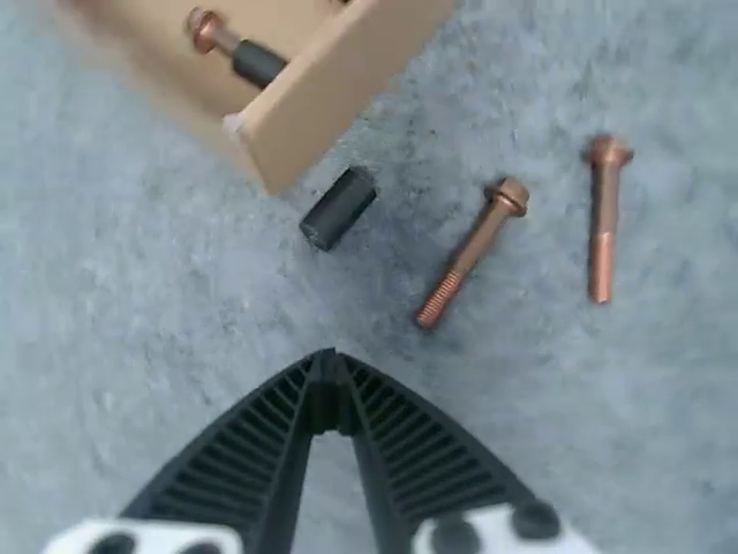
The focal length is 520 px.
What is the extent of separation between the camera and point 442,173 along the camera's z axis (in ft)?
0.802

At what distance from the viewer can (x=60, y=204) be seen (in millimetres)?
242

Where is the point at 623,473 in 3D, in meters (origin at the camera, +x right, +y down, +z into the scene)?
(0.105, 0.081, 0.214)

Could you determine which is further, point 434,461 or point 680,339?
point 680,339

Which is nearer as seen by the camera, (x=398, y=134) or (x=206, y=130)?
(x=206, y=130)

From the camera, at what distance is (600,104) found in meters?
0.252

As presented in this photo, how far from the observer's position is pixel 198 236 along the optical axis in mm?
239

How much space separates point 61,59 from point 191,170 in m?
0.092

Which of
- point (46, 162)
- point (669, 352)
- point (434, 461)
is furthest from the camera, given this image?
point (46, 162)

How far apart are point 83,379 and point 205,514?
17.6cm

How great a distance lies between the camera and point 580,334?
0.227 meters

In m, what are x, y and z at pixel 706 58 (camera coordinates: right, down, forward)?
(0.168, -0.108, 0.258)

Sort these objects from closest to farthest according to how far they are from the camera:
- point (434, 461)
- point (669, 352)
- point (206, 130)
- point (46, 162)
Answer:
point (434, 461) < point (206, 130) < point (669, 352) < point (46, 162)

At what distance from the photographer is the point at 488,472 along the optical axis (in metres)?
0.086

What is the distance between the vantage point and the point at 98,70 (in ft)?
0.846

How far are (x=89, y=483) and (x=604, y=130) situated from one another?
27.7 cm

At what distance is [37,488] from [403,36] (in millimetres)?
247

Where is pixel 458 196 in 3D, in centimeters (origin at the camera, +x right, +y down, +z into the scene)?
(4.2, -3.7, 24.2)

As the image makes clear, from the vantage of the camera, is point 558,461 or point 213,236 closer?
point 558,461

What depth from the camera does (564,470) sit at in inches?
8.45

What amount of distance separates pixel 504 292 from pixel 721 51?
0.554 ft

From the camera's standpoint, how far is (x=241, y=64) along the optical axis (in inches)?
9.34

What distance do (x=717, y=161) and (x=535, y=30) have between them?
0.107 metres
